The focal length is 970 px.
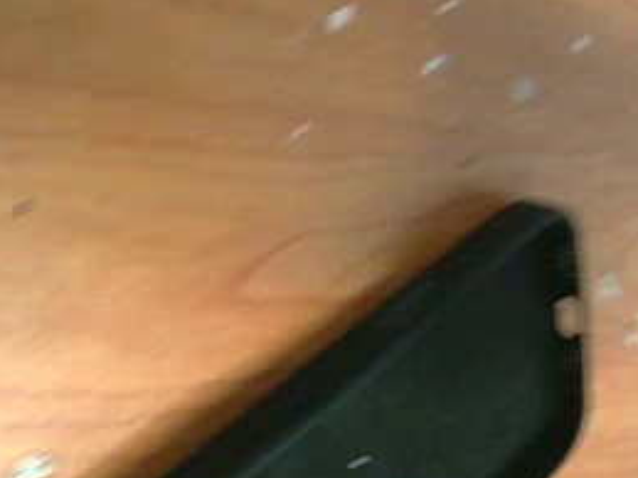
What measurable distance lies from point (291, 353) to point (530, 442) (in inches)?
3.78

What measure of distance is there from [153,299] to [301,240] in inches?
1.29

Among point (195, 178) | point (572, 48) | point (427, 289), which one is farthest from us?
point (572, 48)

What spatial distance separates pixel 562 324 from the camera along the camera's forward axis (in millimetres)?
245

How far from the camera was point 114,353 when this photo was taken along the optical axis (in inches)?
5.97

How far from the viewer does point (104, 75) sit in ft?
0.454

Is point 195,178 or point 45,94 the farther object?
point 195,178

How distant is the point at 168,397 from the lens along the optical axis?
162 millimetres

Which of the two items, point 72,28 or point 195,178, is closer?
point 72,28

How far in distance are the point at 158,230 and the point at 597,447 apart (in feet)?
0.625

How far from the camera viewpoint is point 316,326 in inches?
7.29

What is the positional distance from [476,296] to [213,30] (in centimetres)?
9.4

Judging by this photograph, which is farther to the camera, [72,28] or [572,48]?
[572,48]

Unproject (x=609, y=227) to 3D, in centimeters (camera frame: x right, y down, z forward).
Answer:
(8.0, -0.3, 26.5)

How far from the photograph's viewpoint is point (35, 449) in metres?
0.145

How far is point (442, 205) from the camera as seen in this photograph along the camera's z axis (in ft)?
0.673

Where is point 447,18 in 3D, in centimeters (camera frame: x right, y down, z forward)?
(2.6, -4.4, 19.1)

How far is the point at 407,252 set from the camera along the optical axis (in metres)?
0.200

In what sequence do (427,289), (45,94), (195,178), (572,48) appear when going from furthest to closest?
(572,48) > (427,289) > (195,178) > (45,94)

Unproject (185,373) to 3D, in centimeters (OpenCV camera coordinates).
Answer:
(-2.2, 2.3, 16.4)

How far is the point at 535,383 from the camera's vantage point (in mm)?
246

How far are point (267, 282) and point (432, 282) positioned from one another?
44mm
